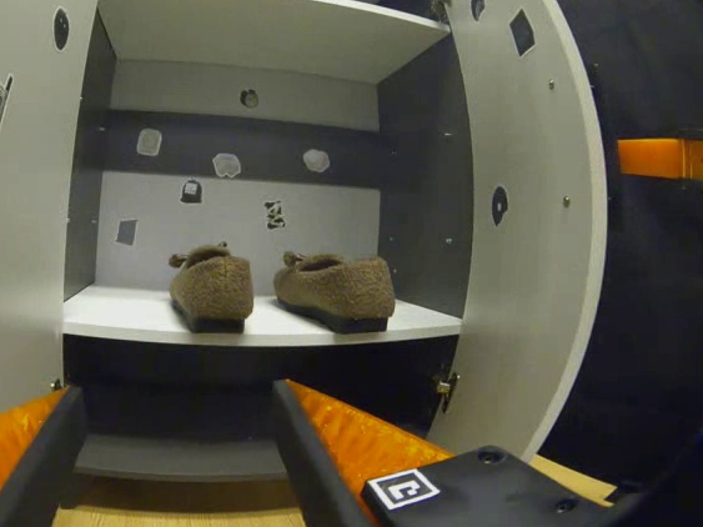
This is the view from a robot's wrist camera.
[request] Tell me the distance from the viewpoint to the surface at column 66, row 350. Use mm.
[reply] I'd estimate 354 mm.
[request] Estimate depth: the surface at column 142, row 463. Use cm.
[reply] Close to 40.6 cm.
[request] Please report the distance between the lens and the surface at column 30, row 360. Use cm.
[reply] Roughly 23.7 cm from the viewpoint.
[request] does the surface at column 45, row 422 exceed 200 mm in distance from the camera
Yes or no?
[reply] No.
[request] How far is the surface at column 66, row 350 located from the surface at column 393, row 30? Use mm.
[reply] Close to 664 mm.
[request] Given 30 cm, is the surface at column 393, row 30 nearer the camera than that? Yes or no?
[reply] No.
